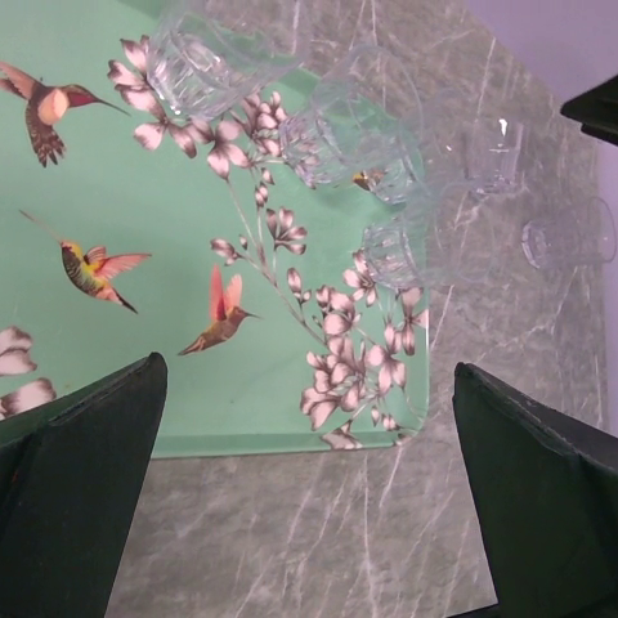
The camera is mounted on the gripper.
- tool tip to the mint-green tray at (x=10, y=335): 206 mm
